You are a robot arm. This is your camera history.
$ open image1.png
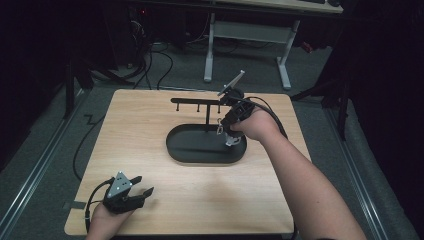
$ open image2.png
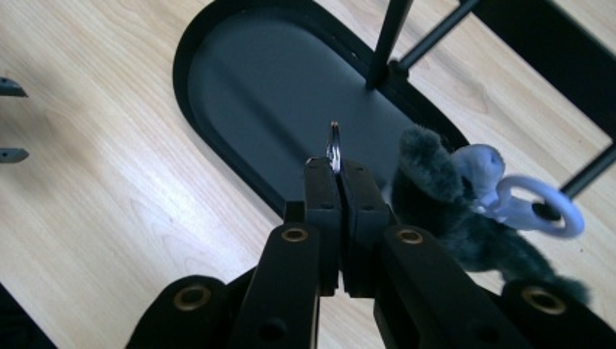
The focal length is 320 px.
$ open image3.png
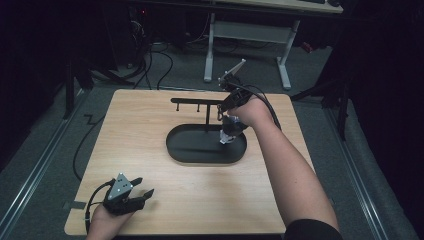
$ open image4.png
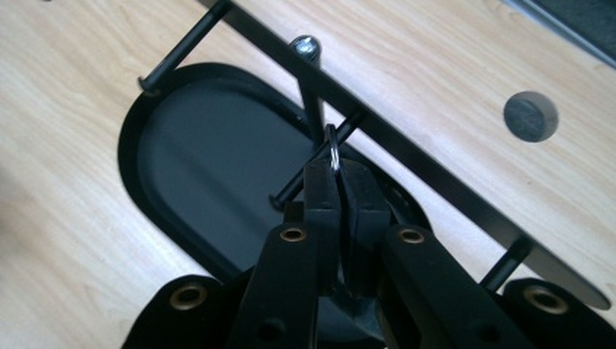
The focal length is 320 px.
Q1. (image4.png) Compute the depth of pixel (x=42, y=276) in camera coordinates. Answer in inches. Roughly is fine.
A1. 11 inches.

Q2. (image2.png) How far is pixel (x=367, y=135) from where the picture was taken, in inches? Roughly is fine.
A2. 11 inches.

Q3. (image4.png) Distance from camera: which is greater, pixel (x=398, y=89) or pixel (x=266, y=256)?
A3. Pixel (x=398, y=89).

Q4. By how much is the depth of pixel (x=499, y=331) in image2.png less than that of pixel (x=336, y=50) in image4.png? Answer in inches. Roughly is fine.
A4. 10 inches.

